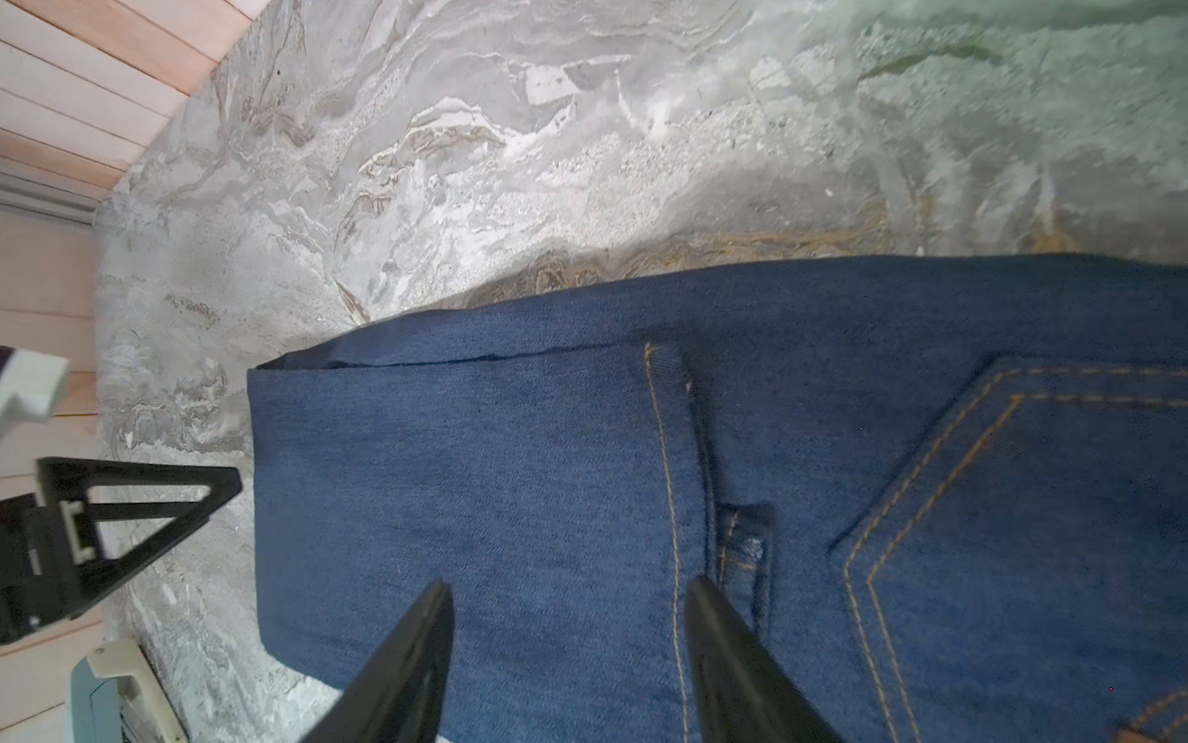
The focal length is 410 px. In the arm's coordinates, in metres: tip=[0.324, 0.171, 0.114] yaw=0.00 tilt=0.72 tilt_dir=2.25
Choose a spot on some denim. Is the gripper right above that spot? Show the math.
Denim: at (925, 424)
Going straight down, the gripper lands at: (662, 524)
Gap right in the picture ≈ 0.081 m
Gap up in the picture ≈ 0.037 m
Picture right, in the arm's axes = (cos(yaw), sin(yaw)) = (cos(0.00), sin(0.00)) = (1.000, 0.000)
Picture up, in the arm's axes = (-sin(yaw), cos(yaw)) = (0.000, 1.000)
Move = gap right × picture right + gap up × picture up = 0.081 × (1.000, 0.000) + 0.037 × (0.000, 1.000) = (0.081, 0.037) m
New position = tip + move = (0.324, 0.171) + (0.081, 0.037) = (0.405, 0.208) m
Length of the move = √(0.081² + 0.037²) = 0.089 m
Lined up (within 0.02 m)? 0.089 ≥ 0.02, so no
